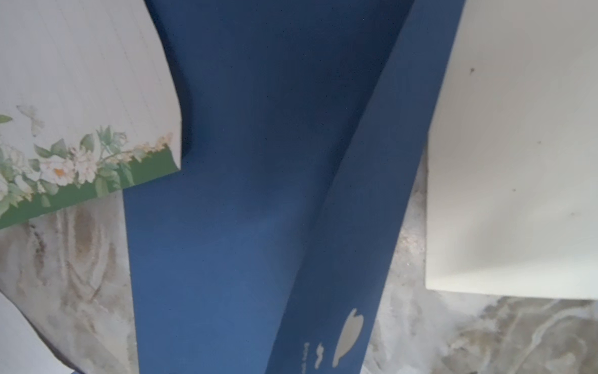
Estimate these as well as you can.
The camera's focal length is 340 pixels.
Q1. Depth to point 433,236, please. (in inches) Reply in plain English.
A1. The z-distance from the camera to point 433,236 is 4.5 in.

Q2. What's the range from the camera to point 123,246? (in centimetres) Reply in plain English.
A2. Point 123,246 has a depth from the camera of 15.7 cm.

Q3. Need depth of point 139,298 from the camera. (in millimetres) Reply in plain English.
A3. Point 139,298 sits 165 mm from the camera.

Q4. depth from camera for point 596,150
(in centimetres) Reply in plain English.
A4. Along the camera's viewing axis, point 596,150 is 9.1 cm out.

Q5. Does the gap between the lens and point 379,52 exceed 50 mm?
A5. Yes.

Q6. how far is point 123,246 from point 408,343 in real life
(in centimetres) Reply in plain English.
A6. The segment joining point 408,343 and point 123,246 has a length of 12.9 cm.

